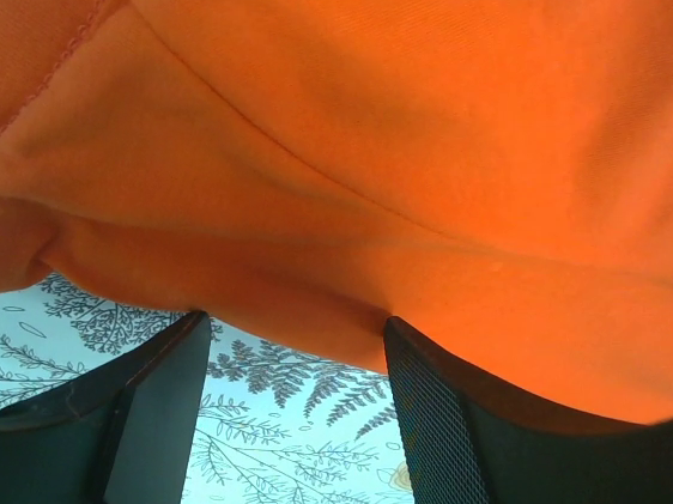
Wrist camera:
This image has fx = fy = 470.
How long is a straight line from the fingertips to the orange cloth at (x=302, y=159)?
Approximately 0.061 m.
